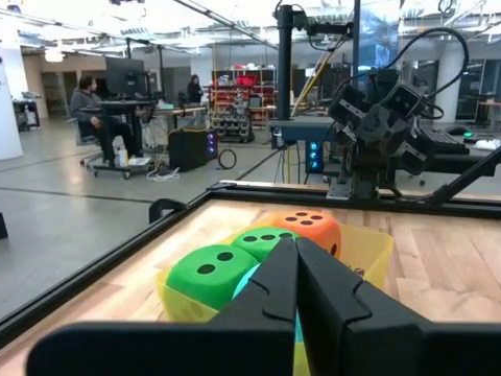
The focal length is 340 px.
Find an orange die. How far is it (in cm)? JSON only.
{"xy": [314, 225], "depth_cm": 44.1}
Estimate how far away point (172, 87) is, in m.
5.99
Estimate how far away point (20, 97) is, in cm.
603.9
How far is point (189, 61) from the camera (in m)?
5.97
